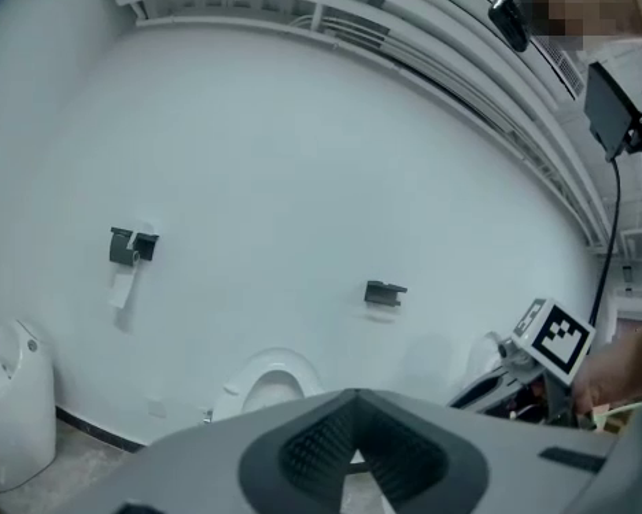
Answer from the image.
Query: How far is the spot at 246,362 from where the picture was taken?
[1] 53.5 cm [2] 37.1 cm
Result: 1
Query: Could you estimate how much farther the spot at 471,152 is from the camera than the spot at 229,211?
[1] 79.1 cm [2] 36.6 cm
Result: 2
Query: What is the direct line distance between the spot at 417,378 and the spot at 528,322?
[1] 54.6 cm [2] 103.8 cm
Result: 2
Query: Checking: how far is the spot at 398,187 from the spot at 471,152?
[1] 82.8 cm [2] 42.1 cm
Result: 1
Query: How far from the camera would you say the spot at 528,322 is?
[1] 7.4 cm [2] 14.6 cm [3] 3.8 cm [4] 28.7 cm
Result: 2
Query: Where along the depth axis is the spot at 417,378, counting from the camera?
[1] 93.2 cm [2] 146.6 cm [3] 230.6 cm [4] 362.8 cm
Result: 1
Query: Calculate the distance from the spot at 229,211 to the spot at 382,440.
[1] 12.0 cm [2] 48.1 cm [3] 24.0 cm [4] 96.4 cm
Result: 4
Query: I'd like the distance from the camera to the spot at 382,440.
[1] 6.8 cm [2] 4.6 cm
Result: 1
